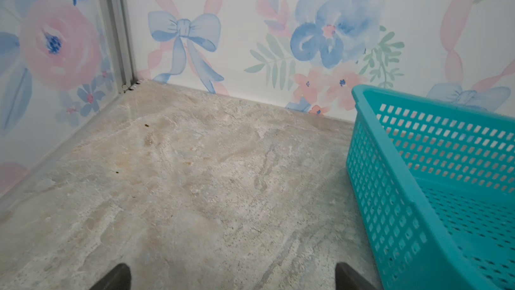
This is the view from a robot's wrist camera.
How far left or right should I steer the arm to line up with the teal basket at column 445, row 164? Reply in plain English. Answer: 309 millimeters right, approximately.
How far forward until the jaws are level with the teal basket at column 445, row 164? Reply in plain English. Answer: The teal basket at column 445, row 164: 204 millimeters.
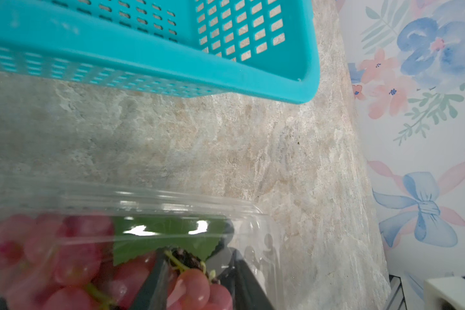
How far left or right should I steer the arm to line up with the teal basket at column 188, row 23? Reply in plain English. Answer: 14 millimeters left, approximately.
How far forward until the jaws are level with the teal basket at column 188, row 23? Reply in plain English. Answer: The teal basket at column 188, row 23: 182 millimeters.
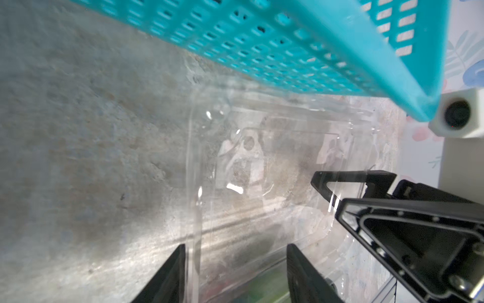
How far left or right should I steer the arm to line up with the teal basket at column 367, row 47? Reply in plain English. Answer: 36 millimeters right, approximately.
